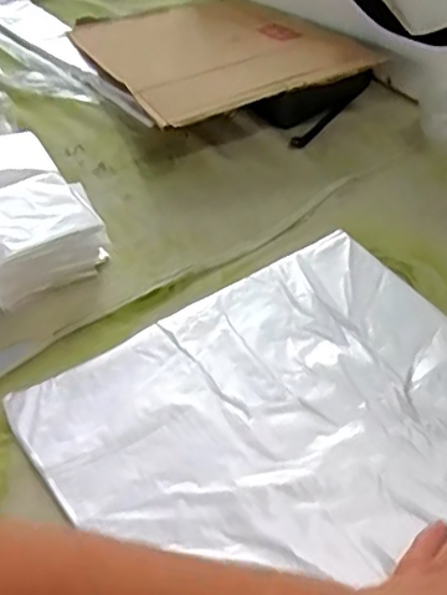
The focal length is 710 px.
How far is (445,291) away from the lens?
571mm

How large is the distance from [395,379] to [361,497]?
0.317 feet

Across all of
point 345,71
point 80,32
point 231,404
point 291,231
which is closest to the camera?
point 231,404

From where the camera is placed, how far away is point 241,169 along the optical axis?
0.683m

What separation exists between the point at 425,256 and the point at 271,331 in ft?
0.536

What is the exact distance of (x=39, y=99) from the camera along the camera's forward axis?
780 millimetres

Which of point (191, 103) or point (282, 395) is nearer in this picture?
point (282, 395)

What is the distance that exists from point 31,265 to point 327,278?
0.228 m

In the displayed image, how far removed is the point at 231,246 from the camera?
604mm

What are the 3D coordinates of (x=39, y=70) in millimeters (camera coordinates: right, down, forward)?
(-207, -257, 821)

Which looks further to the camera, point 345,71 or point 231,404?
point 345,71

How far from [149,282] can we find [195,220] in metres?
0.083

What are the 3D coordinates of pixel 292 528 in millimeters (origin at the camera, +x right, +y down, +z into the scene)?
(41, 138, 424)

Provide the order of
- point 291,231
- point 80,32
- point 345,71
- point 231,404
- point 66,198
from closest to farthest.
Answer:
1. point 231,404
2. point 66,198
3. point 291,231
4. point 345,71
5. point 80,32

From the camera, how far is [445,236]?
615 mm

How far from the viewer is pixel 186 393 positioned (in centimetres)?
49.5

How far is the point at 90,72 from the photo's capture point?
0.811 meters

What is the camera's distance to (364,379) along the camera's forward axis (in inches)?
19.72

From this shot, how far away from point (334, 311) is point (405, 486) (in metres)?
0.153

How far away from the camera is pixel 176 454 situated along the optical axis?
462mm

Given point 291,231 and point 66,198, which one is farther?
point 291,231

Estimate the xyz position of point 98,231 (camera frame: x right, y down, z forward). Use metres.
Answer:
(-0.095, -0.051, 0.555)

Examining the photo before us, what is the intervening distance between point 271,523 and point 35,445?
16.1cm
